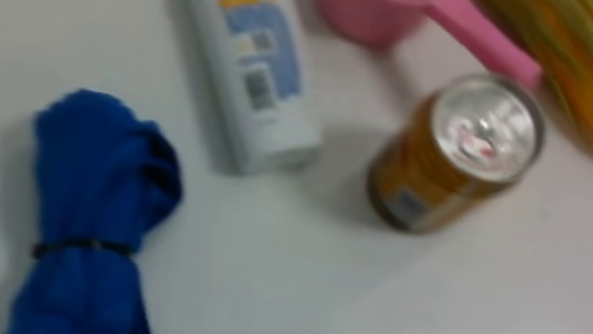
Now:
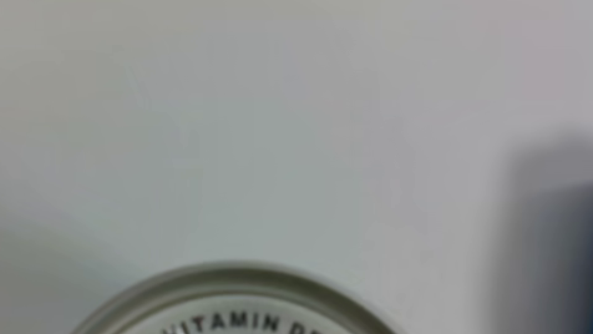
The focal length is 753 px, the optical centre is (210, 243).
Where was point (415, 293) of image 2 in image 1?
out of view
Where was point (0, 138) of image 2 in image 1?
out of view
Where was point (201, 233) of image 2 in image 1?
out of view
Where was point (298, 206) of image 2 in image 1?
out of view
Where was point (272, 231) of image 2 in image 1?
out of view
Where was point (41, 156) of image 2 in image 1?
out of view
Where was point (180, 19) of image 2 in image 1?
out of view
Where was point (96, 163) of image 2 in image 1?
out of view
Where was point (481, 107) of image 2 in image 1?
out of view
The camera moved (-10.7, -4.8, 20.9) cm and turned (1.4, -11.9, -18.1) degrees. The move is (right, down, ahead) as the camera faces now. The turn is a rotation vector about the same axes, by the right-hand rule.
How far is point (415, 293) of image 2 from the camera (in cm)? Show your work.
Same point in image 1: out of view, so can't triangulate
Depth ≈ 21.7 cm
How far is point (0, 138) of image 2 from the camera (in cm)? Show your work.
Same point in image 1: out of view, so can't triangulate
Depth ≈ 22.5 cm
